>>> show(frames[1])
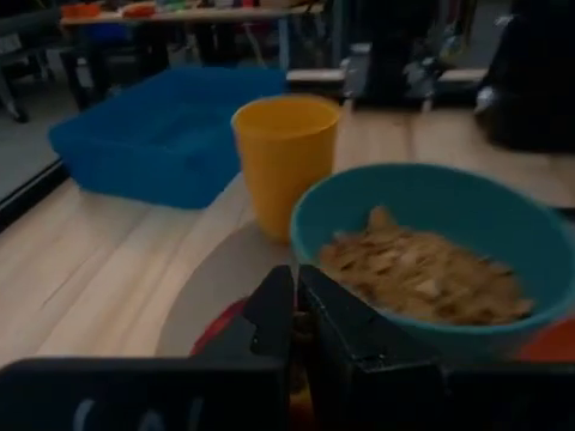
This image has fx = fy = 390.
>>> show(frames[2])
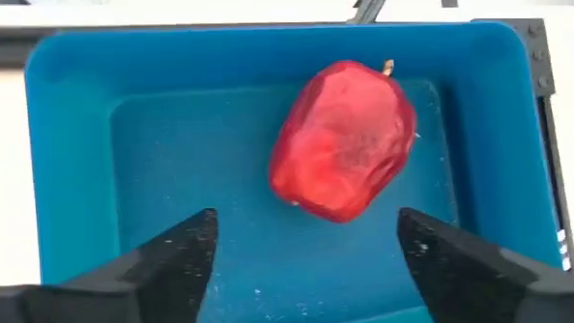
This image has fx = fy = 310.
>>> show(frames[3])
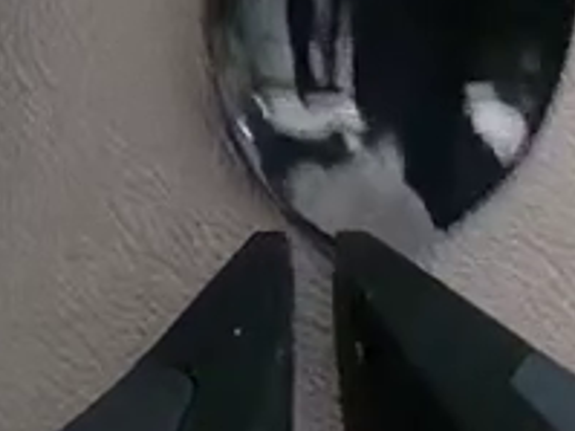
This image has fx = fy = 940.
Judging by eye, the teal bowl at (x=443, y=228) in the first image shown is eleven inches from the camera.
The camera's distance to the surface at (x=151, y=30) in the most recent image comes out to four inches.
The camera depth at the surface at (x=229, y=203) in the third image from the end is fifteen inches.
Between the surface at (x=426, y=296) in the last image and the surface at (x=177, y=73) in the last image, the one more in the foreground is the surface at (x=426, y=296) in the last image.
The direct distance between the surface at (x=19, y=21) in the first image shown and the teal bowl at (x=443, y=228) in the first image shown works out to one hundred fifty-five inches.
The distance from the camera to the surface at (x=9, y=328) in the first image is ten inches.
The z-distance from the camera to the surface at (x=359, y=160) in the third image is four inches.
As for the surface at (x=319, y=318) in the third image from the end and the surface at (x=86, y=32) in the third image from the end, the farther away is the surface at (x=86, y=32) in the third image from the end.
